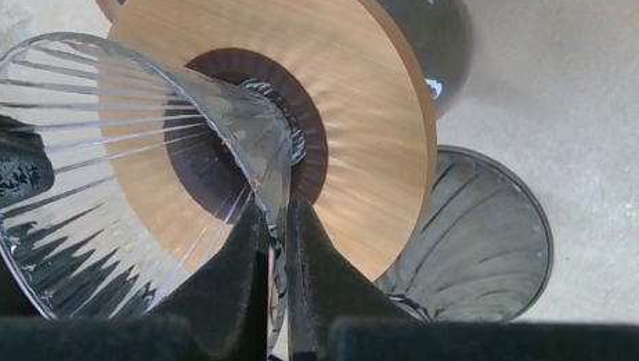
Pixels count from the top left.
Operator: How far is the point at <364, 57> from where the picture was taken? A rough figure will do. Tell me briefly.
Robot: Maybe 163 mm.
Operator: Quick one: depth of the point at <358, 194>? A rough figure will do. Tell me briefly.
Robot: Its depth is about 175 mm.
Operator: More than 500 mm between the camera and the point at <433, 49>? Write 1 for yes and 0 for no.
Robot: 0
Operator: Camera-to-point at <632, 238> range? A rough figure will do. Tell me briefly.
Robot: Approximately 293 mm.
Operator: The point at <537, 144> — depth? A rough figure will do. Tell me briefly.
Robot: The camera is 294 mm from the point at <537, 144>.
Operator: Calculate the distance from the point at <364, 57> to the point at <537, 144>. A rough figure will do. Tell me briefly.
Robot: Roughly 162 mm.
